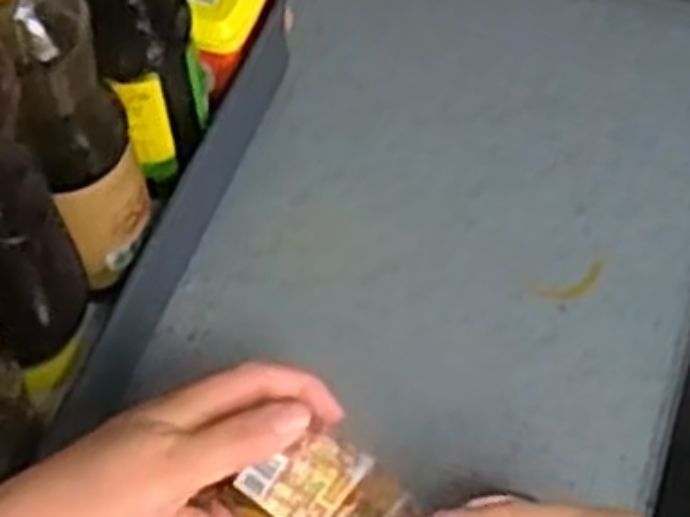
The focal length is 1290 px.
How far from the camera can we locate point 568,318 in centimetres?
71.0

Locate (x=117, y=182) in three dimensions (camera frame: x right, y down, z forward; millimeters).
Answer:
(-111, -37, 626)

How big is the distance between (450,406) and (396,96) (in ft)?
0.683

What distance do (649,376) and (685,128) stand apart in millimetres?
168

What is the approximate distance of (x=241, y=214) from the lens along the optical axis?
735mm

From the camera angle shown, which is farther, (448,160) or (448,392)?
(448,160)

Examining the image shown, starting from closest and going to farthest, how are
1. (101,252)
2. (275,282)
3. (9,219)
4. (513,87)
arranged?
1. (9,219)
2. (101,252)
3. (275,282)
4. (513,87)

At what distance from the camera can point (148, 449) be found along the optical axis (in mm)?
484

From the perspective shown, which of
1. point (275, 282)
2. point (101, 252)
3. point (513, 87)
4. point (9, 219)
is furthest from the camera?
point (513, 87)

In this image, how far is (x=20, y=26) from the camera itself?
0.545 m

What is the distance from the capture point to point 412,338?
0.697m

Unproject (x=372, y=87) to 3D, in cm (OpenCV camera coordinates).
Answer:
(1.7, -10.5, 78.9)

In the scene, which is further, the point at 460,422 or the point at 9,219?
the point at 460,422

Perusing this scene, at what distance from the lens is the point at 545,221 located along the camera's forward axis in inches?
29.16

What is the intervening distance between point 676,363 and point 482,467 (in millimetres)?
122

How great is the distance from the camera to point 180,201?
0.671m

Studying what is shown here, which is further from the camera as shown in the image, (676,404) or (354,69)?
(354,69)

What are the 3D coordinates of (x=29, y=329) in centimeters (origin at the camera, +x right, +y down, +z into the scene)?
(-14.7, 3.3, 60.1)

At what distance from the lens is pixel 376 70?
79.6 cm

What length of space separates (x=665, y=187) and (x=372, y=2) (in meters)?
0.222

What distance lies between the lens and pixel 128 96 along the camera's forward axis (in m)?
0.640

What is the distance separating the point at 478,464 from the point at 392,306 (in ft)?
0.332

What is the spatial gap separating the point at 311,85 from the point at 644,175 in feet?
0.677
